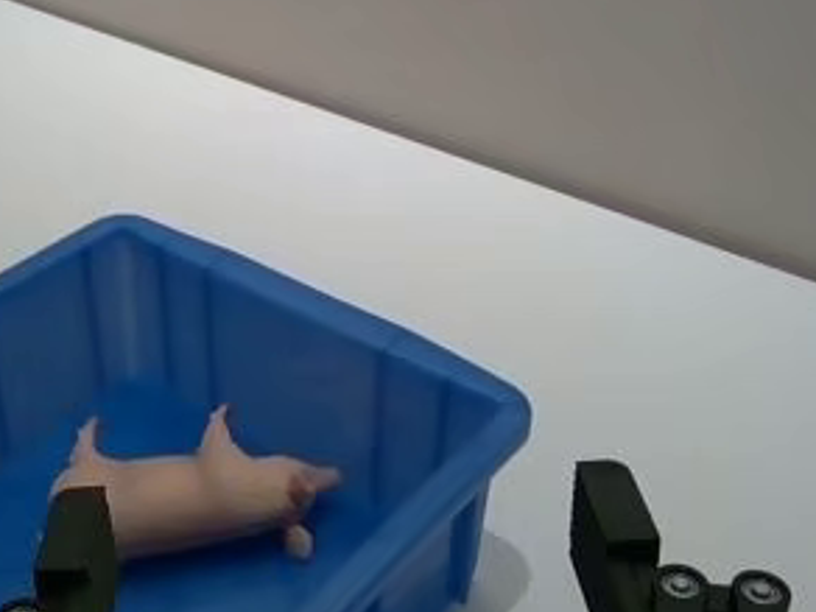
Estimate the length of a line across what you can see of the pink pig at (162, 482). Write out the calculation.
Physical size ≈ 9.2 cm
Opposite edges: (57, 482), (339, 482)
Apparent size = 339 - 57 = 282 px
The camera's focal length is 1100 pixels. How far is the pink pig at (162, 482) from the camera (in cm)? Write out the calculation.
Distance from the camera = focal length × physical size / apparent size = 1100 × 9.2 / 282 = 35.9 cm
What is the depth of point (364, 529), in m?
0.368
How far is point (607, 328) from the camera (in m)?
0.474
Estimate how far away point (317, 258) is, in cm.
51.8
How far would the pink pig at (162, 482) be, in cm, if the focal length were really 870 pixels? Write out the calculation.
Distance from the camera = focal length × physical size / apparent size = 870 × 9.2 / 282 = 28.4 cm
